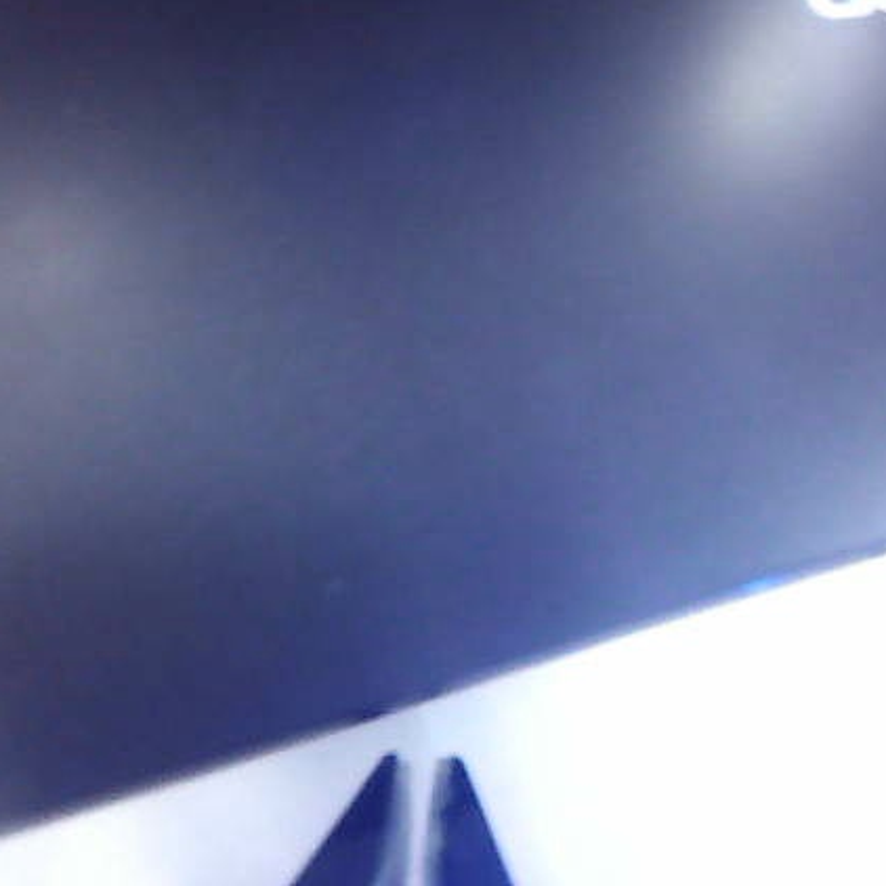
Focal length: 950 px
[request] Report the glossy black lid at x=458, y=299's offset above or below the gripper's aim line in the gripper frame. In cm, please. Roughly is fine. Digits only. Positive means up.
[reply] 4
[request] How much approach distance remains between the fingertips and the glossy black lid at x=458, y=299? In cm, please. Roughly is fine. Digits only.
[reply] 3
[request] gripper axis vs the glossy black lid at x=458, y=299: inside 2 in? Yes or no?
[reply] Yes.
